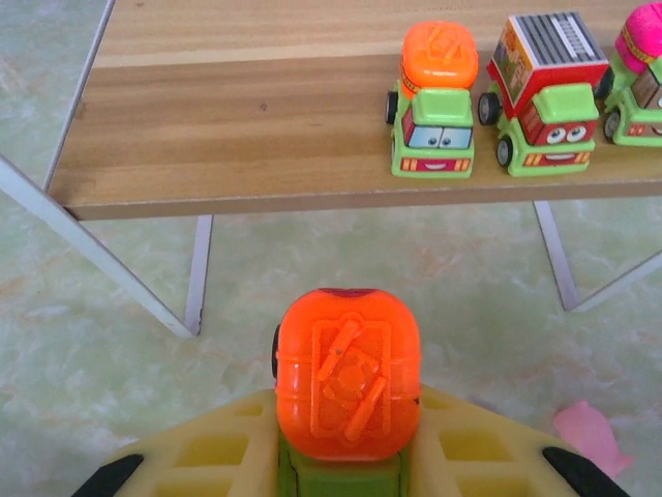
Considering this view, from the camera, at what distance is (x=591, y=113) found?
0.133 meters

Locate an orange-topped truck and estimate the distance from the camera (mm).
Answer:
(347, 384), 62 mm

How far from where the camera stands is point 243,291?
0.309 meters

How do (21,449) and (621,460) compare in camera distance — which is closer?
(621,460)

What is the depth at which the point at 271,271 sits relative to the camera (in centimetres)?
31.6

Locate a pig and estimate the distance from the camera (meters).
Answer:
(591, 435), 0.236 meters

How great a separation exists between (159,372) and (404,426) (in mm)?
263

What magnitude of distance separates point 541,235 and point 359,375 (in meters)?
0.313

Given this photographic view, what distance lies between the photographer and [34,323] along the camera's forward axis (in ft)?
0.981

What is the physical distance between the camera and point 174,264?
1.049 feet

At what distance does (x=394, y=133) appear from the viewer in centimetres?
15.3

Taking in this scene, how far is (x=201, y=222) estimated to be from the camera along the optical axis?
335 mm

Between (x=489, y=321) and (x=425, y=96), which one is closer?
(x=425, y=96)

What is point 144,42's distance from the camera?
19.7cm

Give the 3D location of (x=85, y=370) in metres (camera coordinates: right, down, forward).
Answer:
(-0.176, 0.086, 0.283)

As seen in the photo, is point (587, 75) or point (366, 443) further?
point (587, 75)

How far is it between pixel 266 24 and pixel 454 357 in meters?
0.238

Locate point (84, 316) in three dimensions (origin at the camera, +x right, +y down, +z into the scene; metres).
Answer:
(-0.188, 0.051, 0.301)

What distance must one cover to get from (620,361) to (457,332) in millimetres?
113
